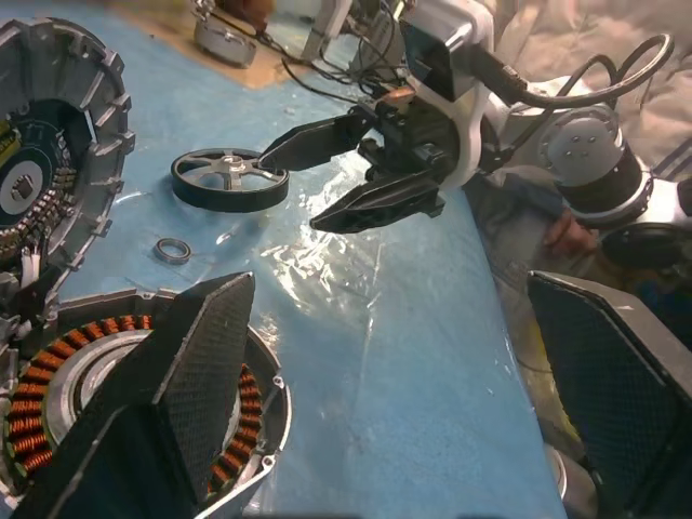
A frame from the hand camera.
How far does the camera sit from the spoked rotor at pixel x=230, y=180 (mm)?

298

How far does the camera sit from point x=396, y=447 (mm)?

200

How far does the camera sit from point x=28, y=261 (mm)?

128

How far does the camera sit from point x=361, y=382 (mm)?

224

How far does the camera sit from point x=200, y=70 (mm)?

529

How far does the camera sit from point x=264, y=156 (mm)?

247

